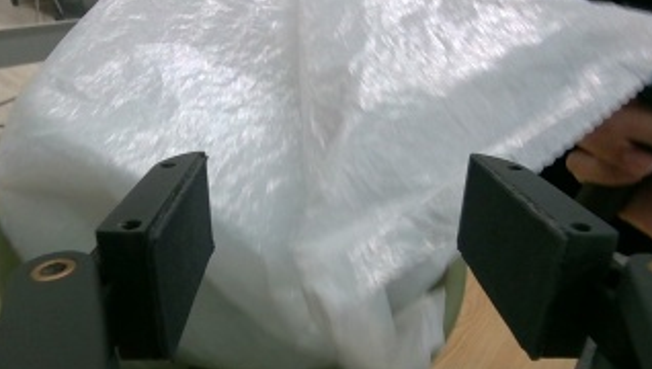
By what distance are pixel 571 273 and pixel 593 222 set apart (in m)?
0.010

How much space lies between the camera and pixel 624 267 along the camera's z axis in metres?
0.074

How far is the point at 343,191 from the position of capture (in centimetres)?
15.3

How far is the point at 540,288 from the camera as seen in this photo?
0.081 meters

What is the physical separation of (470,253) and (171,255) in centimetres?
6.9

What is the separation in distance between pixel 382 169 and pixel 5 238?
157 millimetres

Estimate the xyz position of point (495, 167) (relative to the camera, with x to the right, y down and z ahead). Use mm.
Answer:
(38, -4, 101)

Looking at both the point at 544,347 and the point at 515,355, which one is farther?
the point at 515,355

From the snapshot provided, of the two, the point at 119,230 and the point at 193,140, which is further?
the point at 193,140

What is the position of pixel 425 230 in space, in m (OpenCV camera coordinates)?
(0.033, 0.015, 0.148)

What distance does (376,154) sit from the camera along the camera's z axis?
0.519ft

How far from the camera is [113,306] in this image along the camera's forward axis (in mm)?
74

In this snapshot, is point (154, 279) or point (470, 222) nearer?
point (154, 279)

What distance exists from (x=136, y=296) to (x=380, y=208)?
0.302ft

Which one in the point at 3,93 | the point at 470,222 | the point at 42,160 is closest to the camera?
the point at 470,222

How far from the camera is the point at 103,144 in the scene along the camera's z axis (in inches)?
6.32

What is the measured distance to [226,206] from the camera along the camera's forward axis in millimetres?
155

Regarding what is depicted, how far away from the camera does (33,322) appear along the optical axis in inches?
2.30

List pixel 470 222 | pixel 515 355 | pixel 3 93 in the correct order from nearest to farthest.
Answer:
pixel 470 222, pixel 515 355, pixel 3 93

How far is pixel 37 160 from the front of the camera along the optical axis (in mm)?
161

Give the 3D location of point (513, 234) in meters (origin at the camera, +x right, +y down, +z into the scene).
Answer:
(0.037, 0.010, 0.090)

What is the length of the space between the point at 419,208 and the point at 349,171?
27 millimetres
